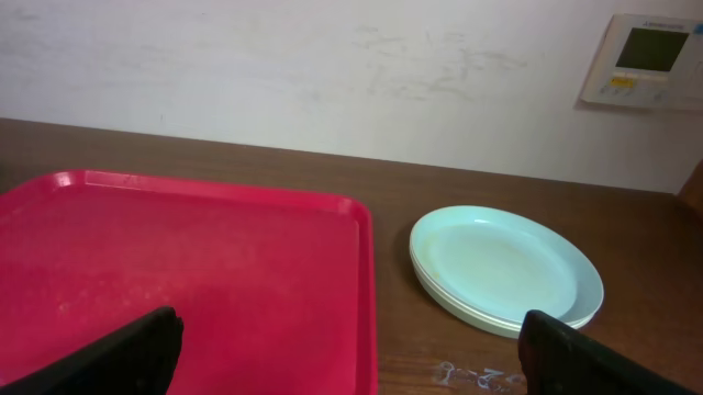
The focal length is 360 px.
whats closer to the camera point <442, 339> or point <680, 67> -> point <442, 339>
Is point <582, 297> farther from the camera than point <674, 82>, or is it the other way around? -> point <674, 82>
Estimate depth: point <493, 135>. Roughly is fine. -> 24 inches
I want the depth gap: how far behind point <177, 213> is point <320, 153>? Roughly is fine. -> 8 inches
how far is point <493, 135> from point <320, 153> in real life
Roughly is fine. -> 12 inches
